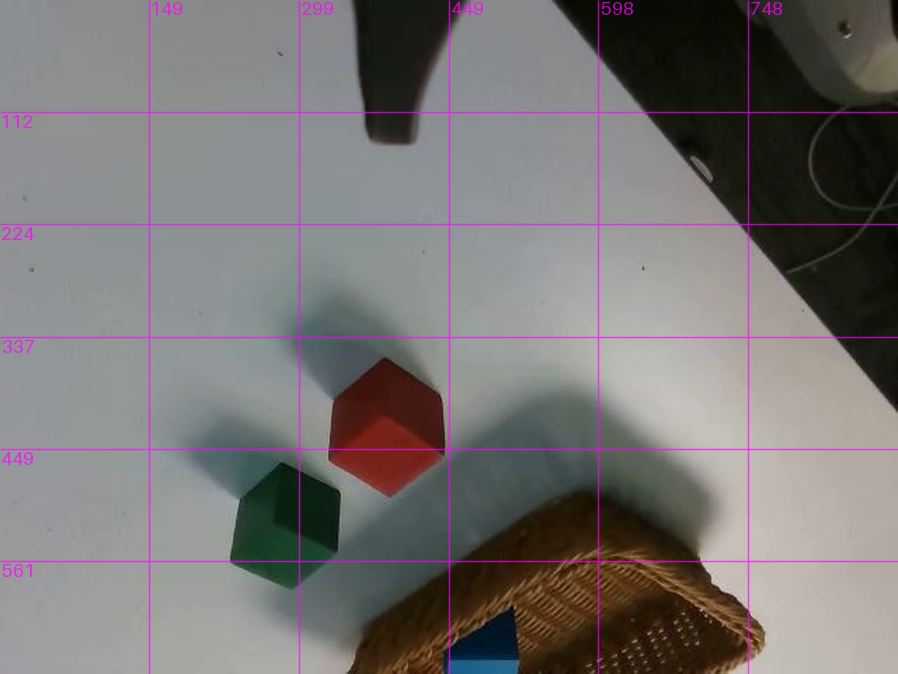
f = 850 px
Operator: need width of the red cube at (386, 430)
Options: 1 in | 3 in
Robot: 3 in
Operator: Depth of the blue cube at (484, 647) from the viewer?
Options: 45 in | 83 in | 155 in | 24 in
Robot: 24 in
